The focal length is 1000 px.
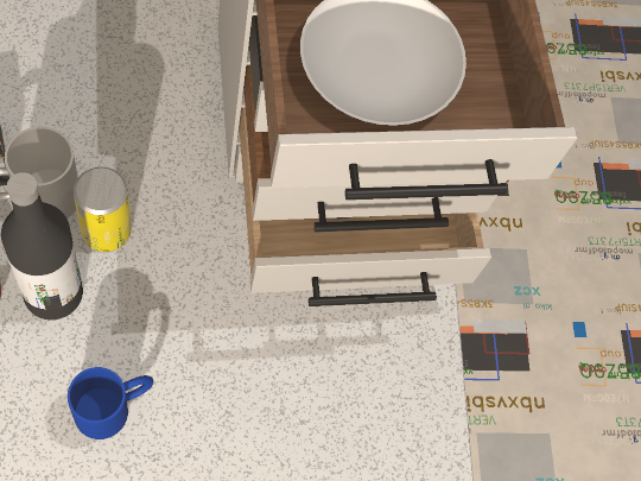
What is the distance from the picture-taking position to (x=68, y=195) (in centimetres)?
127.4

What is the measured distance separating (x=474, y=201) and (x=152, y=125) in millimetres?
492

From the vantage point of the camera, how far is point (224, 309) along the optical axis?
1.301 m

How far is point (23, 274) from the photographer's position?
1133 mm

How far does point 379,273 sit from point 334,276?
0.054m

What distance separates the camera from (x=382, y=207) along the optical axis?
1.149 metres

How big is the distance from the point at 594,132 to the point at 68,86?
1.291 meters

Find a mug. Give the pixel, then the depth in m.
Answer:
(42, 162), 1.323 m

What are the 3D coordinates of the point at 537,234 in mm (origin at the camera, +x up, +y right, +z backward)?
(13, 458, -2127)

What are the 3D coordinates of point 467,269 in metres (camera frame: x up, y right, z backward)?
(-0.034, 0.176, -1.208)

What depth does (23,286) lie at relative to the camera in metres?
1.177

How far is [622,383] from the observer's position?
6.612ft

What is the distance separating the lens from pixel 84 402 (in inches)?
48.14

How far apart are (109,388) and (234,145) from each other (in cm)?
34.8

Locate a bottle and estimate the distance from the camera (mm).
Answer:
[40,252], 1087 mm

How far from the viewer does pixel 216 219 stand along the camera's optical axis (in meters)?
1.352
